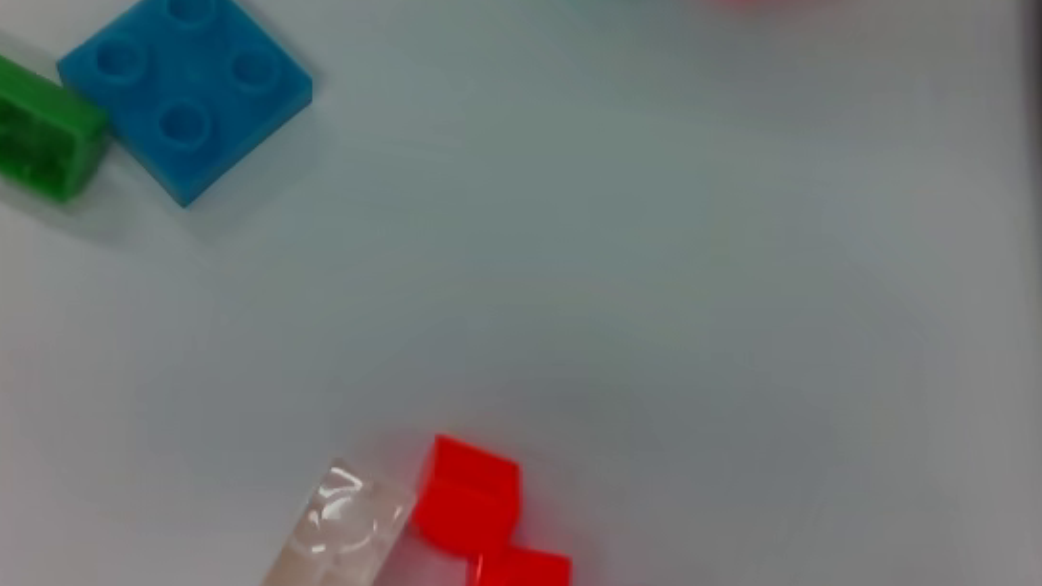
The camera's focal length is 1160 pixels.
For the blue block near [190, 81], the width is 0.03 m.
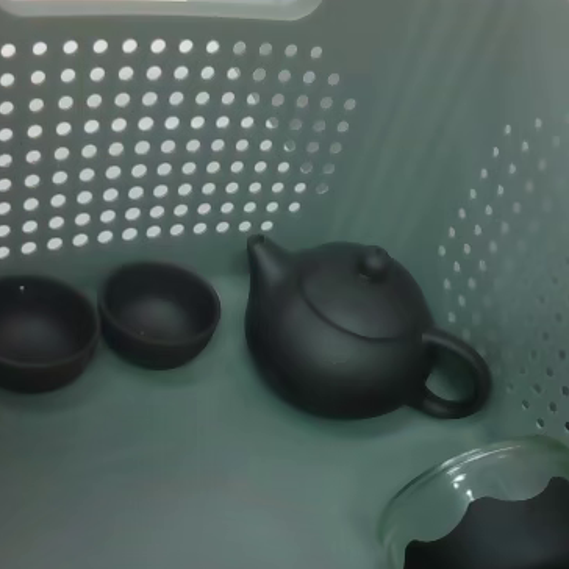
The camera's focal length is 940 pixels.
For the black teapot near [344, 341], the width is 0.08 m.
